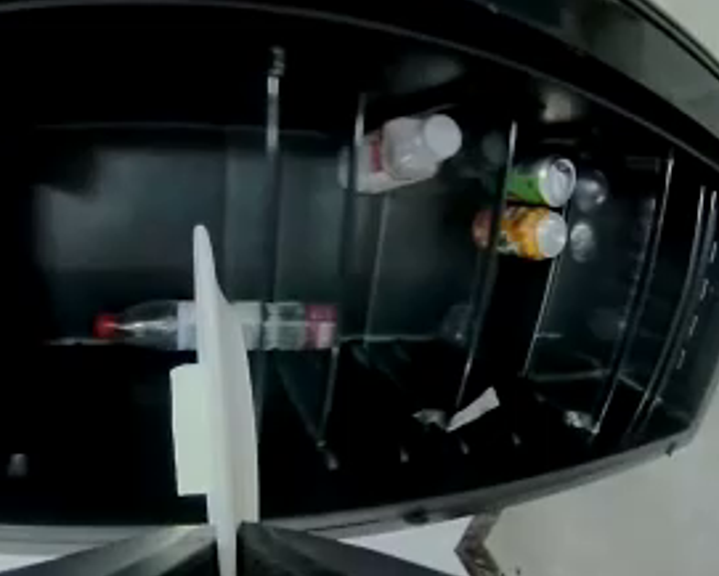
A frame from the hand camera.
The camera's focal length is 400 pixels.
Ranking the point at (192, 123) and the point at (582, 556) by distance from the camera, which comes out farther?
point at (582, 556)
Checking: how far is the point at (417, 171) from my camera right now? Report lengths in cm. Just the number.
41.4
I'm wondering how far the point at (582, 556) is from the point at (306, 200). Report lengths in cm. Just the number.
83.8
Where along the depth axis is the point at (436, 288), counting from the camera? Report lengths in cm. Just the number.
61.6
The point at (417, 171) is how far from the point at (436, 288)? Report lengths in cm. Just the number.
23.9
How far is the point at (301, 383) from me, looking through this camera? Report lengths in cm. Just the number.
44.4
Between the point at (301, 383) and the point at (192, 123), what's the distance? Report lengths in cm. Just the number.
33.2
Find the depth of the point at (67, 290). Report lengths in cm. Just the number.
41.6
